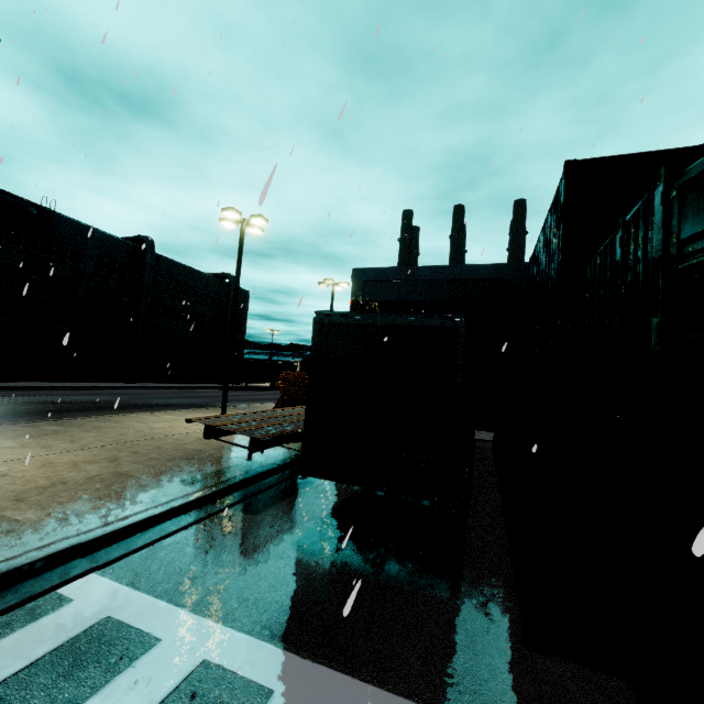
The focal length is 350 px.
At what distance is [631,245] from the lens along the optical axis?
458 cm

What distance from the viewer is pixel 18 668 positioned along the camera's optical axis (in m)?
3.30

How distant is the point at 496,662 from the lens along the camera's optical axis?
386 centimetres

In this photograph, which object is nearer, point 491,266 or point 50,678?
point 50,678

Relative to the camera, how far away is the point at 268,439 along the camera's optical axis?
7535 mm

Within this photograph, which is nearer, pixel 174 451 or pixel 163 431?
pixel 174 451

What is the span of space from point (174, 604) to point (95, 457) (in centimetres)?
696

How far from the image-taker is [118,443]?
1108 cm

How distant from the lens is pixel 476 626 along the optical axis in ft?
14.5

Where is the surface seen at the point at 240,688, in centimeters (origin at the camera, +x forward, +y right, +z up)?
(328, -104, -313)

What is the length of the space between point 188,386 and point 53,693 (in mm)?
40399

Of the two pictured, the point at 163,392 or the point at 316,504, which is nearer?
the point at 316,504

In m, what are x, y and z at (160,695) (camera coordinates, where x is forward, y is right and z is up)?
(3.14, -1.71, -3.07)

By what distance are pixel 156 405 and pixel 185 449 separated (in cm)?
1433

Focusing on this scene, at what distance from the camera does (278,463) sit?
1022 cm

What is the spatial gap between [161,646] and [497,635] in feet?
12.6

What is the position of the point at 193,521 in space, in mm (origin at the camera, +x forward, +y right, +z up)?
(6523, -2946, -3150)

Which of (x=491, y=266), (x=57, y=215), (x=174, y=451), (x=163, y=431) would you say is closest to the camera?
(x=174, y=451)

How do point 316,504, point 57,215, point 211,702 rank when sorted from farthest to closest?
point 57,215 > point 316,504 > point 211,702

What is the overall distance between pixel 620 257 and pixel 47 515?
969 cm

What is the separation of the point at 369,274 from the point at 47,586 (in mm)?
24240

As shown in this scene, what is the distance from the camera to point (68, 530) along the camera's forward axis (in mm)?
5426

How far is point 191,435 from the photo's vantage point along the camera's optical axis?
1338cm
